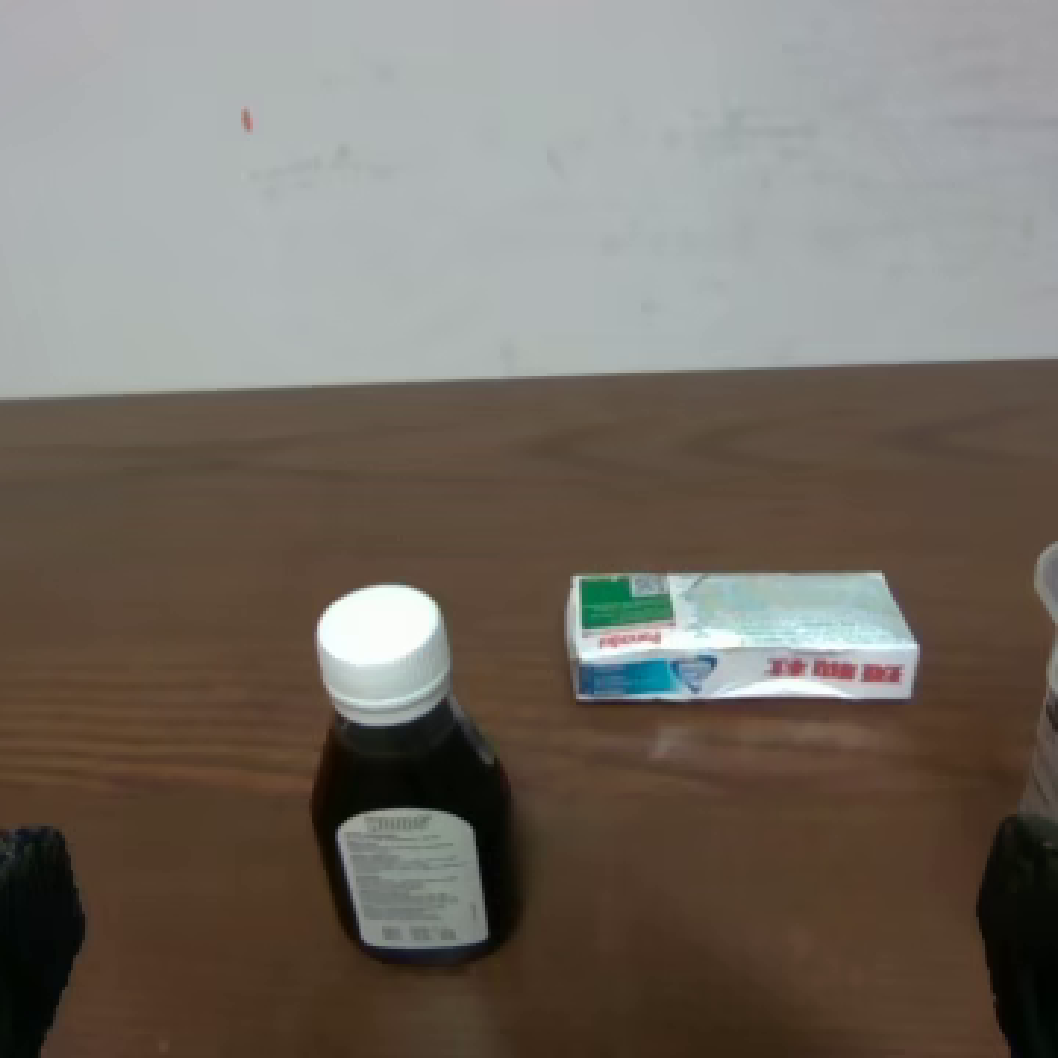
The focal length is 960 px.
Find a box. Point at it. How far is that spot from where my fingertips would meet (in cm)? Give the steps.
Where the fingertips would meet: at (497, 868), depth: about 9.5 cm
Box: at (680, 636), depth: about 33.5 cm
Forward = object depth - fingertip depth = 33.5 - 9.5 = 24.0 cm
Right of the fingertips: about 6.1 cm
Down from the fingertips: about 0.3 cm
Straight-line distance = sqrt(forward^2 + right^2 + down^2) = sqrt(24.0^2 + 6.1^2 + 0.3^2) = 24.8 cm
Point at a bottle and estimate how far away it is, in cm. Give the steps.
Pixel: (412, 797)
Edge pixels: (316, 780), (501, 769)
Apparent size = sqrt((501 - 316)^2 + (780 - 769)^2) = 185 px
Physical size: about 4.7 cm
Depth = focal length * physical size / apparent size = 960 * 4.7 / 185 = 24.4 cm
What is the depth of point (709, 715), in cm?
34.4
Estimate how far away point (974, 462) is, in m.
0.48
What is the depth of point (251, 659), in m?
0.39
